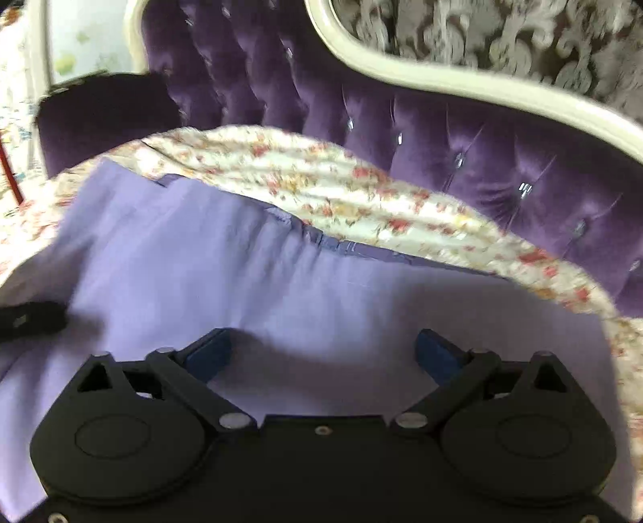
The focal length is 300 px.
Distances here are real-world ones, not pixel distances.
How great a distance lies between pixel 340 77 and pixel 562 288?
43.5cm

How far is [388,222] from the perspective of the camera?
0.296m

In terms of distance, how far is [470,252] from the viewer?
272mm

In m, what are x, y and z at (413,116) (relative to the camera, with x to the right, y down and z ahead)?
(0.120, -0.202, 0.361)

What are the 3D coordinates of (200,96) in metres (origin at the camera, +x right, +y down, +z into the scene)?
(-0.263, -0.356, 0.522)

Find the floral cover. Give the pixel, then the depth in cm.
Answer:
(362,189), 34.2 cm

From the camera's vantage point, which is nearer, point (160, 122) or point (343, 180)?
point (343, 180)

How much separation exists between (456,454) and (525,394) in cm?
2.8

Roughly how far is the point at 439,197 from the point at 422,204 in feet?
0.142

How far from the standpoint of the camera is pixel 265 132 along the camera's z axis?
0.469 metres

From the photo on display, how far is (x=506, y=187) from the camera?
0.302 meters

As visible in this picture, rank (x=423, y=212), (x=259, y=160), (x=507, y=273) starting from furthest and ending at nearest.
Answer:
(x=259, y=160) → (x=423, y=212) → (x=507, y=273)

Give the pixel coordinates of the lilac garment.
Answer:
[281,290]

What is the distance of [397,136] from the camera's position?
39.0 cm

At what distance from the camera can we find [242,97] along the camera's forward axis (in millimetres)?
510

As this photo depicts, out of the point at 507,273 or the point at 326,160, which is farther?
the point at 326,160

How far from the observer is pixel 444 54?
1.080ft

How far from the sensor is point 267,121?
0.512 metres

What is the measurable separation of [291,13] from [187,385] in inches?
23.22
